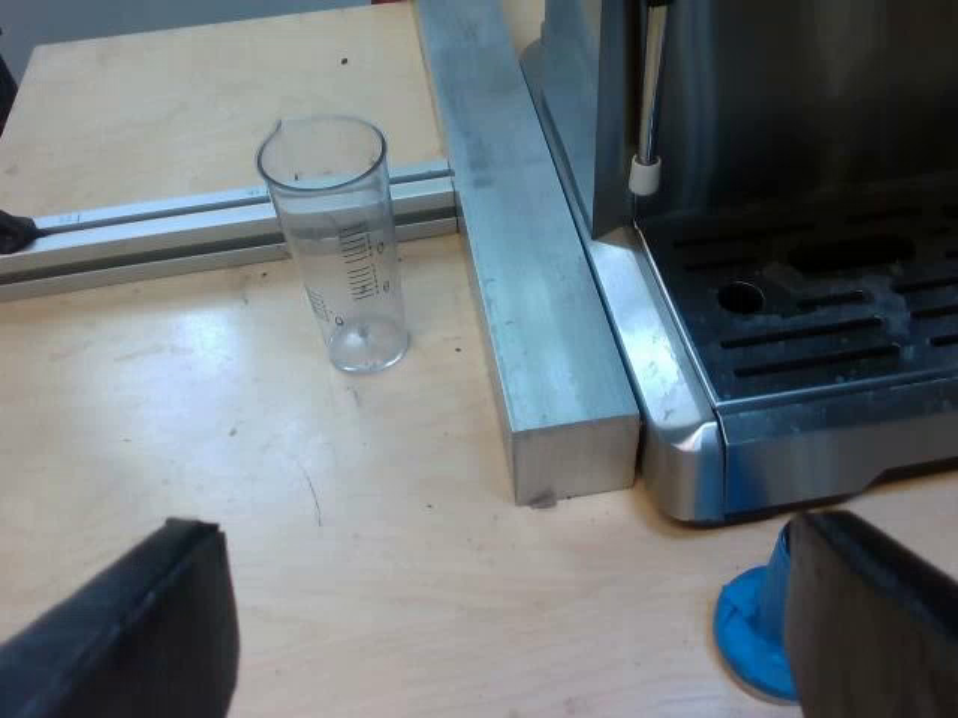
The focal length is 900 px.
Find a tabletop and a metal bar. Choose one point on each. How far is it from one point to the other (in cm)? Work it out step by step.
Tabletop: pixel (148, 448), depth ≈ 41.7 cm
Metal bar: pixel (517, 269), depth ≈ 40.7 cm
Gap in the image plane ≈ 18.6 cm
Depth gap = 41.7 − 40.7 = 1.0 cm
Distance = √(gap in the image plane² + depth gap²) = √(18.6² + 1.0²) = 18.6 cm
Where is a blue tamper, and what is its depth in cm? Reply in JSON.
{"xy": [753, 624], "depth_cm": 32.1}
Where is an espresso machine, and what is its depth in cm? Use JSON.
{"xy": [779, 120], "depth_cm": 38.8}
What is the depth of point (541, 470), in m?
0.366
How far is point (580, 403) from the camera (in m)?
0.353
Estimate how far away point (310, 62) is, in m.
0.635
